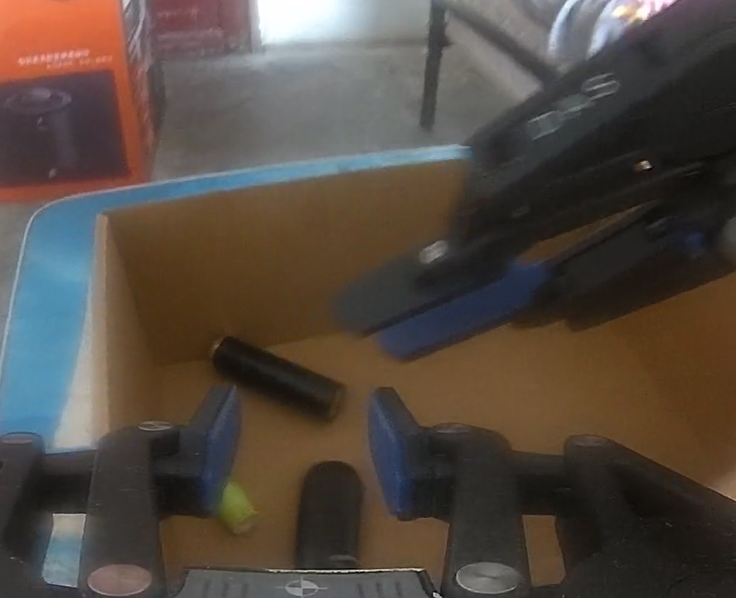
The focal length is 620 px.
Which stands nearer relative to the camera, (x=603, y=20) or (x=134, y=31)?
(x=603, y=20)

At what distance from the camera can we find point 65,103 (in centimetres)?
111.2

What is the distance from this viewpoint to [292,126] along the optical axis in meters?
1.54

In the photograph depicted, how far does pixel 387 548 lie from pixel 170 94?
165.3cm

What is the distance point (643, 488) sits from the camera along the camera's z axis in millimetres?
85

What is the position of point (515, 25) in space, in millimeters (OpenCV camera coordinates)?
(258, -456, 961)

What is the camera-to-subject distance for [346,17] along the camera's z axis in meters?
1.91

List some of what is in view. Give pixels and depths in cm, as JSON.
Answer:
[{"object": "open cardboard box", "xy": [468, 399], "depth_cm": 34.3}, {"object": "orange box", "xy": [46, 57], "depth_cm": 103.0}, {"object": "blue-topped desk", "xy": [46, 306], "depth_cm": 37.8}, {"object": "black cylinder", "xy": [276, 376], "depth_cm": 32.3}]

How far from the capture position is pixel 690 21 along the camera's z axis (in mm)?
111

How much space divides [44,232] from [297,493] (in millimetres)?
302

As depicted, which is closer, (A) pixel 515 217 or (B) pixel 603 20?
(A) pixel 515 217

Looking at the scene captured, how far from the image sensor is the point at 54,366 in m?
0.34

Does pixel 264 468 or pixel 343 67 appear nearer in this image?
pixel 264 468

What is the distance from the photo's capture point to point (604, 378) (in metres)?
0.36

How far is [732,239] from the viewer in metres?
0.15

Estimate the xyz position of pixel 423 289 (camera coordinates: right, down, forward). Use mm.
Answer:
(17, -3, 190)

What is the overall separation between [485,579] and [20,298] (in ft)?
1.33

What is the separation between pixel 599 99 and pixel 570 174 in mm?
20
